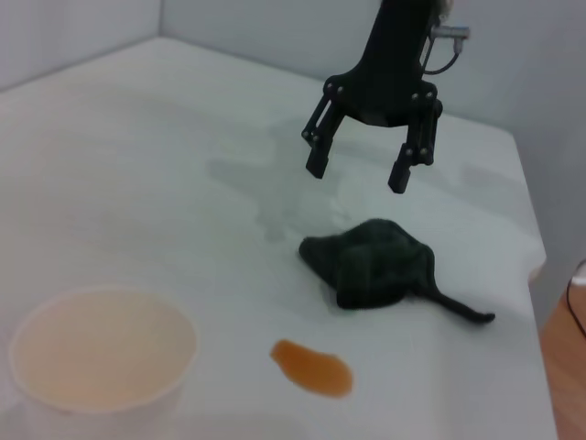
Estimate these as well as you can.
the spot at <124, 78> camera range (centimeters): 72.1
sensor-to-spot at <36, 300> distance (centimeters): 35.4
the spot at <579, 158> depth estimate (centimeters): 85.1
